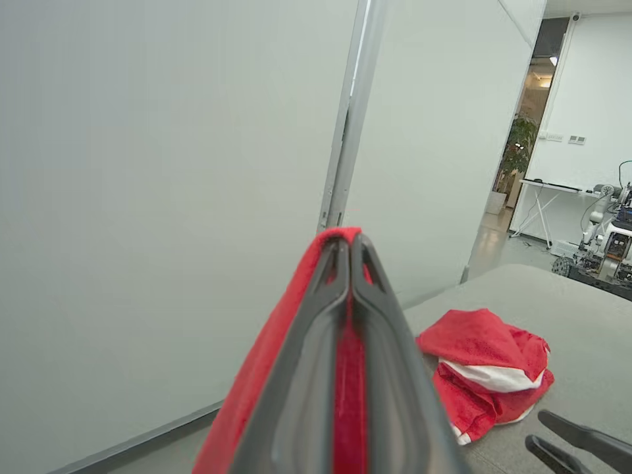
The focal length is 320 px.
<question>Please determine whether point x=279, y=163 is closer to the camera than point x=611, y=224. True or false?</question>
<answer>True</answer>
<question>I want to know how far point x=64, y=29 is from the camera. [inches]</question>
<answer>Around 14.1 inches</answer>
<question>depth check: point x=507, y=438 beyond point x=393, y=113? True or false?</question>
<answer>False</answer>
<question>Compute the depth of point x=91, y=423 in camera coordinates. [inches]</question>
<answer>Around 21.2 inches</answer>
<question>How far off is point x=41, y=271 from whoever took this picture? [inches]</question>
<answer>Around 16.9 inches</answer>
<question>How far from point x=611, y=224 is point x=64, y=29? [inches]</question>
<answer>Around 106.2 inches</answer>
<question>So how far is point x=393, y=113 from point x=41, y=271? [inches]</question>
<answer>Around 29.9 inches</answer>
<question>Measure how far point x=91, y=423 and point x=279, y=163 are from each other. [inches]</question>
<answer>Around 21.3 inches</answer>
